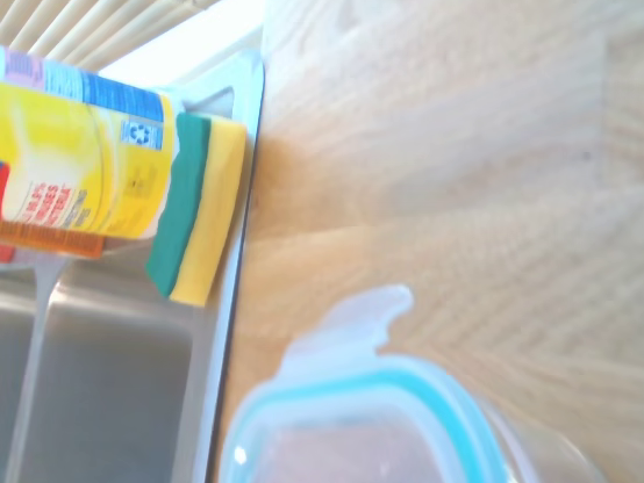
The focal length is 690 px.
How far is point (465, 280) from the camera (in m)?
0.264
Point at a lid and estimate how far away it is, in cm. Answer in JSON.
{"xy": [350, 416], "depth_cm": 18.8}
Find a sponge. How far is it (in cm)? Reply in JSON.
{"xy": [207, 164], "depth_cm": 39.7}
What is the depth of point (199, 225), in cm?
39.8
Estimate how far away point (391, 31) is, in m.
0.334
